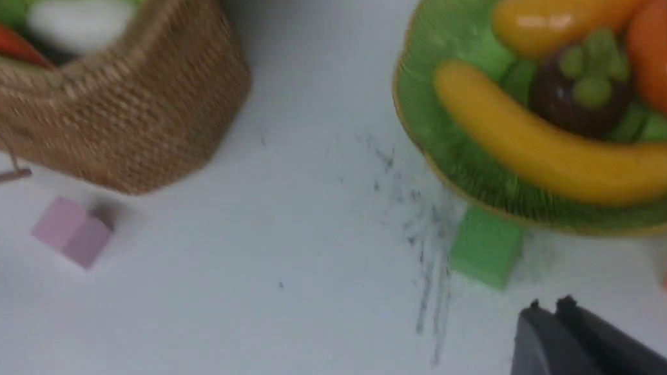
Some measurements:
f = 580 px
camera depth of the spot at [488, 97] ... 40.3 cm
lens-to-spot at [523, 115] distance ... 39.1 cm
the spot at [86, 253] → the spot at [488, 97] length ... 31.3 cm
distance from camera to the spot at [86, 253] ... 43.4 cm
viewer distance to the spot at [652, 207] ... 36.2 cm
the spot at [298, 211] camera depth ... 43.4 cm
